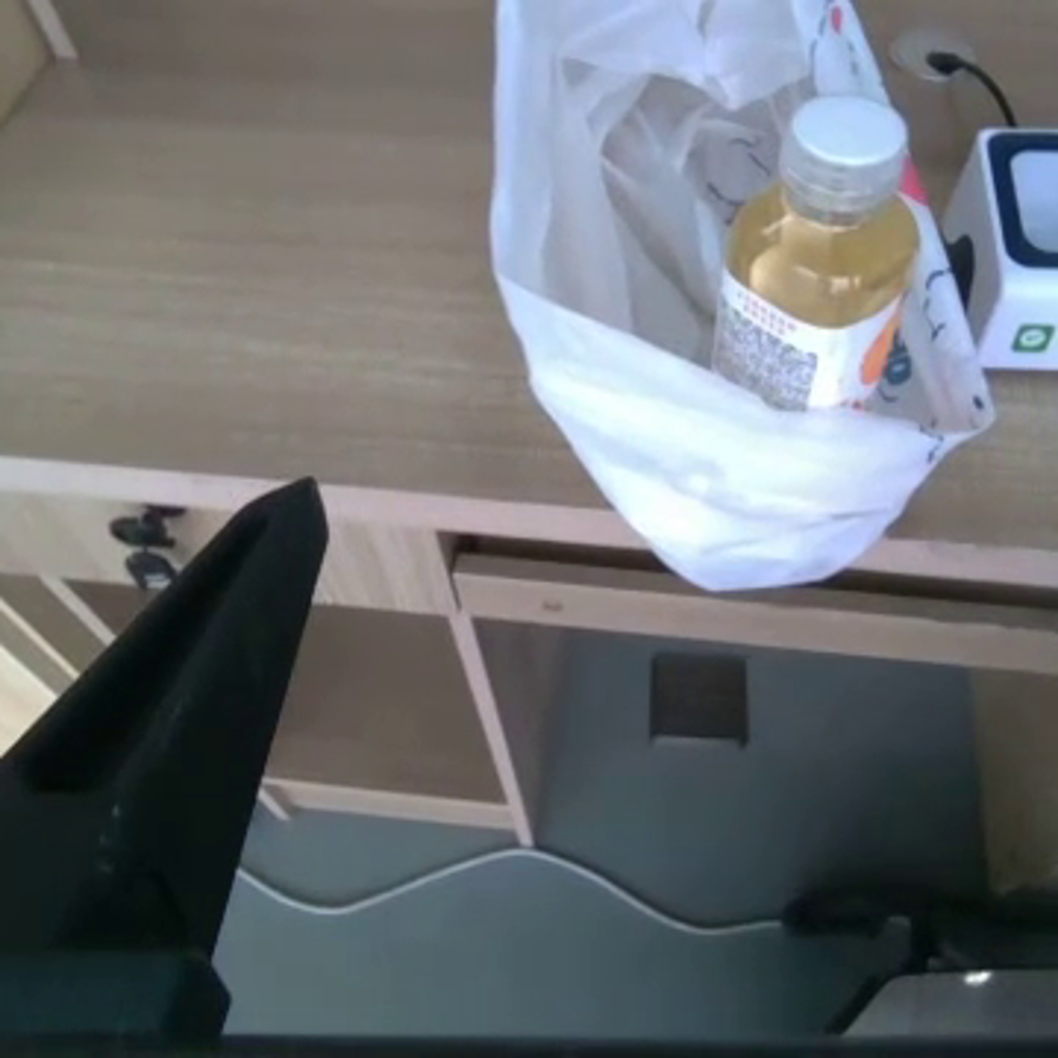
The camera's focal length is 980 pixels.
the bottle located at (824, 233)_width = 6.3 cm
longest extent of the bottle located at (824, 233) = 10.9 cm
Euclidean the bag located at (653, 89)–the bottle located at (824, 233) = 29.4 cm
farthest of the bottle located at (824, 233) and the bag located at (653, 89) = The bag
